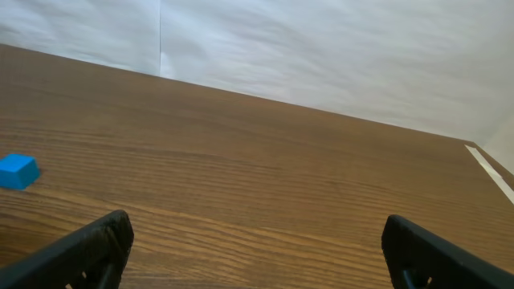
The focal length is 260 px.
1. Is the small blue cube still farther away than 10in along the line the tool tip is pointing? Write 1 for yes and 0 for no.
0
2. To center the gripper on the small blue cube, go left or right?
Left
